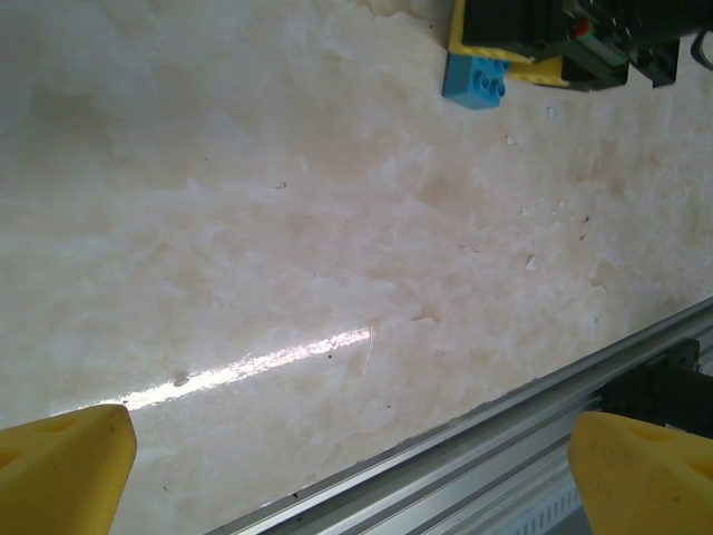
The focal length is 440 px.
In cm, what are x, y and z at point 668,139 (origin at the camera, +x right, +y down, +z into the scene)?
(32.1, -13.2, 43.5)

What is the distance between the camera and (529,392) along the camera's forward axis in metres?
0.370

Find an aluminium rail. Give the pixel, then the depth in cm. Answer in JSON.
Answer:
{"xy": [490, 446], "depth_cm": 35.3}

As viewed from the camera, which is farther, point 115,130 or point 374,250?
point 374,250

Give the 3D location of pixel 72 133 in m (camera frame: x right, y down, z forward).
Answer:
(-0.111, -0.055, 0.174)

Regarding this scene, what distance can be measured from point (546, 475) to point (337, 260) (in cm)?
31.0

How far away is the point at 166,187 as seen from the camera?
0.196 metres

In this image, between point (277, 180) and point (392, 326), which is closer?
point (277, 180)

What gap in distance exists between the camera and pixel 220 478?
0.750 ft

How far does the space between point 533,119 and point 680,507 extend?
1.010 ft

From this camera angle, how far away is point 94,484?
0.266 feet

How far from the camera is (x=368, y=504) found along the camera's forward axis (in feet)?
0.952

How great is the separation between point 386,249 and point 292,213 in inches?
2.56

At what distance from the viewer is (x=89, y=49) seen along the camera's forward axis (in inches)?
6.82

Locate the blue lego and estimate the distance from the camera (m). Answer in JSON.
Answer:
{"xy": [477, 80], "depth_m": 0.254}

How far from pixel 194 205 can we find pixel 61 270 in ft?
0.198

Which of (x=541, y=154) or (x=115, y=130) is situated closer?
(x=115, y=130)

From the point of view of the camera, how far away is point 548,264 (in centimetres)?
35.5

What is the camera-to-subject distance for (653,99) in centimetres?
40.8
